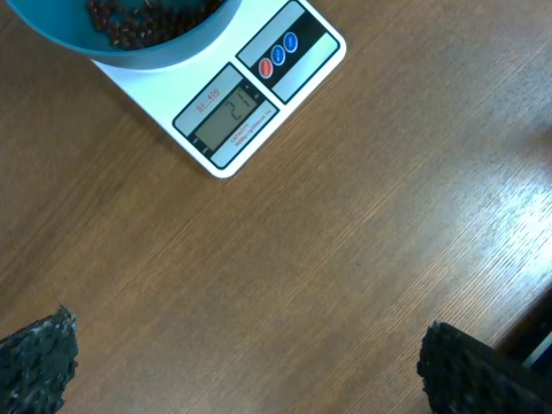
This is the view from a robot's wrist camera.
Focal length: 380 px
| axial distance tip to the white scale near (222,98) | 9.2 in |
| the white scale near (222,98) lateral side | left |
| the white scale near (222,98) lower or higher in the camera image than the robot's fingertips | higher |
